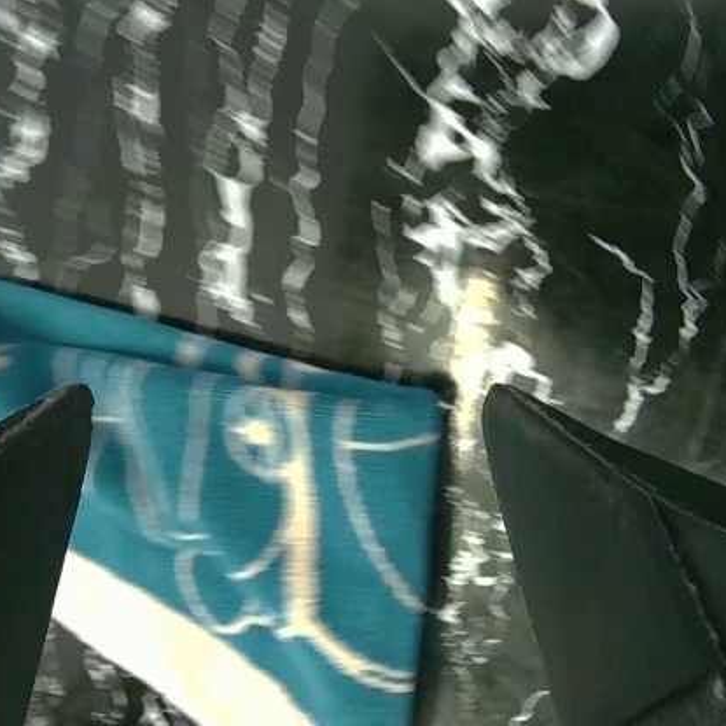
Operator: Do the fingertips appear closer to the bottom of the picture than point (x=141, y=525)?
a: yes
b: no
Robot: b
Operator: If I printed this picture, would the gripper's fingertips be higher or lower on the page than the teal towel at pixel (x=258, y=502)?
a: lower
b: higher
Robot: b
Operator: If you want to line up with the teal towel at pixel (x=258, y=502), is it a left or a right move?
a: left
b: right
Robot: a
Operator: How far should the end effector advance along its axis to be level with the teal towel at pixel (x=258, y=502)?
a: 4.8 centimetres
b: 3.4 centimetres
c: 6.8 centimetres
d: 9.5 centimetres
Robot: b
